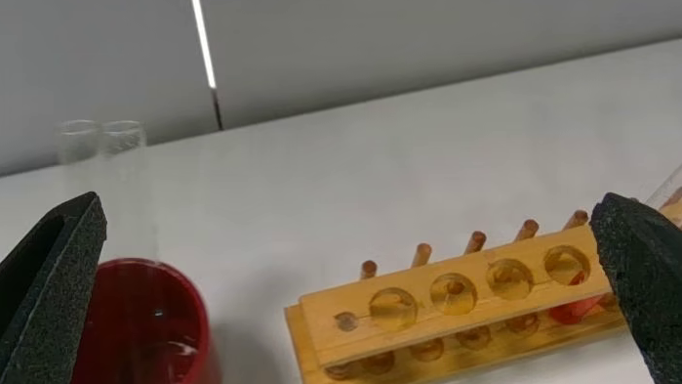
Need to know the nearer one: the spot at pixel 457,18 or the spot at pixel 575,344. Return JSON. Answer: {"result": "spot at pixel 575,344"}
distance the spot at pixel 577,107 and the spot at pixel 457,18
I need it in metres. Return JSON. Answer: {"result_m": 0.118}
How far from the camera would you say the spot at pixel 238,286 is? I need it in metres. Return JSON. Answer: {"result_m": 0.401}
How far is the spot at pixel 202,122 located from the spot at pixel 575,344? I need it in metres. Return JSON. Answer: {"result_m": 0.295}
Would the spot at pixel 202,122 be more than 1 metre from the camera in this shot? Return JSON. Answer: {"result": false}
How much more depth does the spot at pixel 577,107 have than the spot at pixel 161,345? I need it in metres. Return JSON. Answer: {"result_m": 0.141}
Find the depth of the spot at pixel 396,142. I need it in metres. Return JSON. Answer: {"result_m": 0.470}
